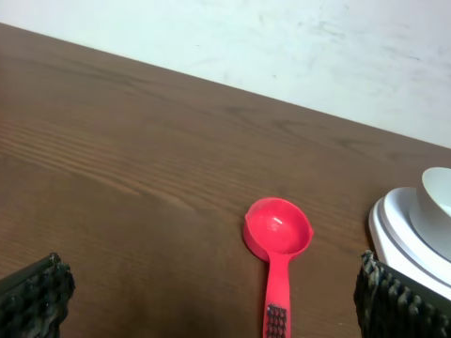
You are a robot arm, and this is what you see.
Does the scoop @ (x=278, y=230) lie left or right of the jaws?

It's right for the scoop @ (x=278, y=230).

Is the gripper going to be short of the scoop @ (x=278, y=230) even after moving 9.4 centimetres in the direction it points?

yes

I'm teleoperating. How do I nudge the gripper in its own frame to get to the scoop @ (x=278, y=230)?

Go 6.3 centimetres right, 11.9 centimetres down and 18.0 centimetres forward.

